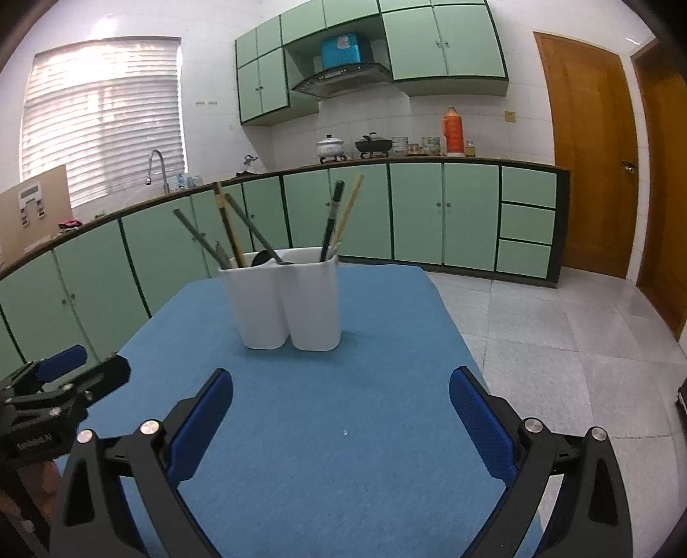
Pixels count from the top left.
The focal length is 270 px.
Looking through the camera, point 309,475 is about 18.1 cm away.
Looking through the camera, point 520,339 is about 104.0 cm away.
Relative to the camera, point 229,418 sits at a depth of 24.2 cm.
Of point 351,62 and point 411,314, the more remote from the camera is point 351,62.
